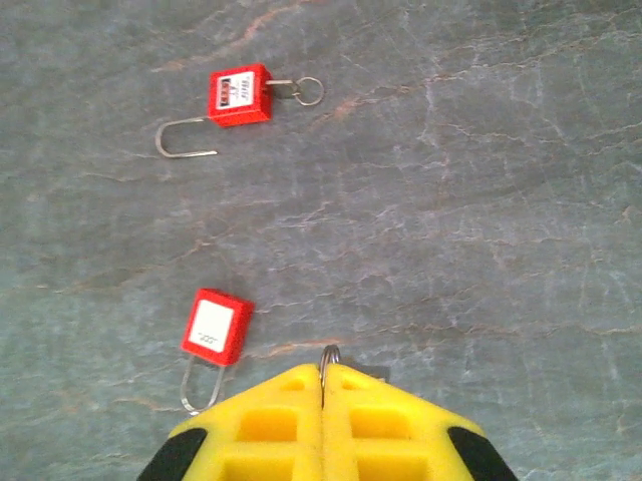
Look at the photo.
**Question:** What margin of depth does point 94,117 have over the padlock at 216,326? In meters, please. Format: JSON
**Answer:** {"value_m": 0.088}

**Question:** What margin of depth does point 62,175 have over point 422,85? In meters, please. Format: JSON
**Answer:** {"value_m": 0.086}

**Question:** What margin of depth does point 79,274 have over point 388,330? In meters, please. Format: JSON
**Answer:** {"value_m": 0.081}

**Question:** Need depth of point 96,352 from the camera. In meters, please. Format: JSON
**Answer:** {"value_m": 0.322}

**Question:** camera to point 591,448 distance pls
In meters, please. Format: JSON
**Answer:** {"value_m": 0.217}

